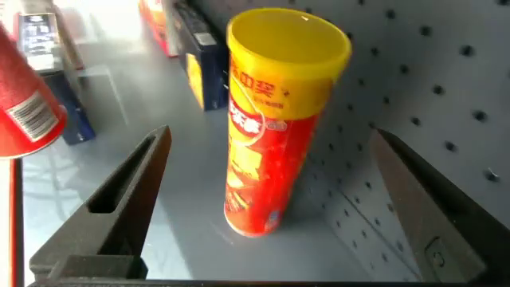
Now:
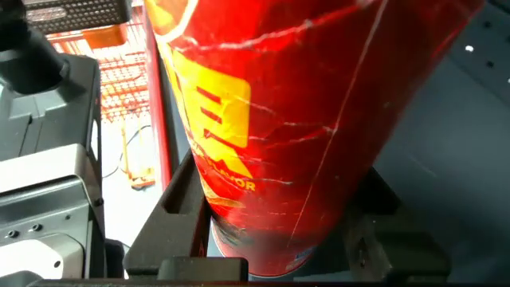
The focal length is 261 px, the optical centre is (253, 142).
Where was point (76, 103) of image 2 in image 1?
out of view
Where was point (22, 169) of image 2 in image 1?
out of view
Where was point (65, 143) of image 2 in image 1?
out of view
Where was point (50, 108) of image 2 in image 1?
out of view
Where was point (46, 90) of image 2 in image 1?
out of view
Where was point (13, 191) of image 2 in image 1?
out of view
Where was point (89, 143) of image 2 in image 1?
out of view
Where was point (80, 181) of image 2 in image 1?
out of view
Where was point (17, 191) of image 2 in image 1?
out of view
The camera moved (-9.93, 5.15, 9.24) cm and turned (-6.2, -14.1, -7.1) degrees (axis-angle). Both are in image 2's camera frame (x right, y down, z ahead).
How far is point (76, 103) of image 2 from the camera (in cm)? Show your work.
In image 1: out of view, so can't triangulate
Depth ≈ 38.5 cm
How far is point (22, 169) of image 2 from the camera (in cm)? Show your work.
In image 1: out of view, so can't triangulate
Depth ≈ 31.3 cm
